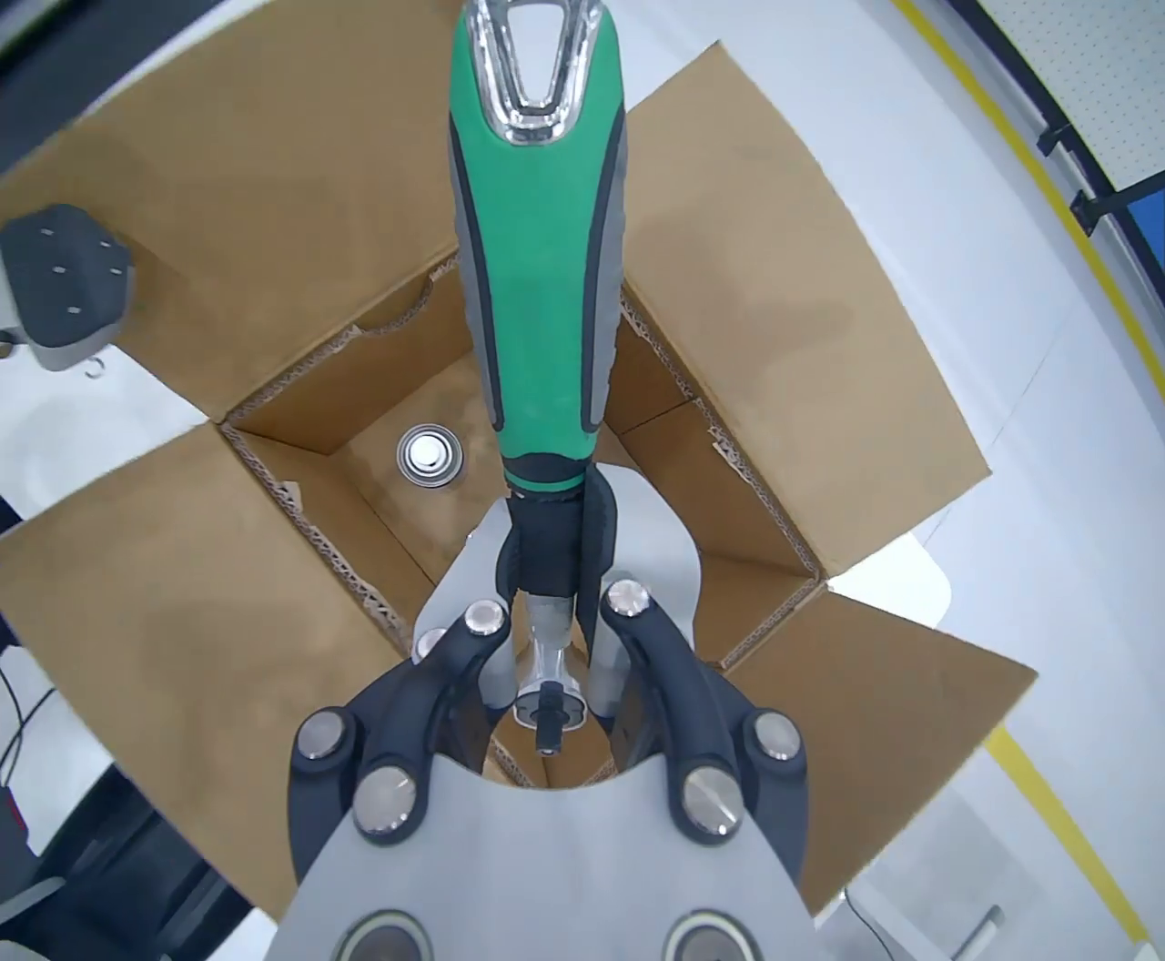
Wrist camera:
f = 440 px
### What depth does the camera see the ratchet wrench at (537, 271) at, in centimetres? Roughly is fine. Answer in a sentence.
The ratchet wrench at (537, 271) sits 7 centimetres from the camera.

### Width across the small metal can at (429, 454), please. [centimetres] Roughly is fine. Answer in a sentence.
The breadth of the small metal can at (429, 454) is about 4 centimetres.

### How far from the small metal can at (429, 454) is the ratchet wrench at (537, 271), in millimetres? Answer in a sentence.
The direct distance between the ratchet wrench at (537, 271) and the small metal can at (429, 454) works out to 238 millimetres.

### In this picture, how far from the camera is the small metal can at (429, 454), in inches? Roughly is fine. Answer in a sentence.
The camera is separated from the small metal can at (429, 454) by 12 inches.

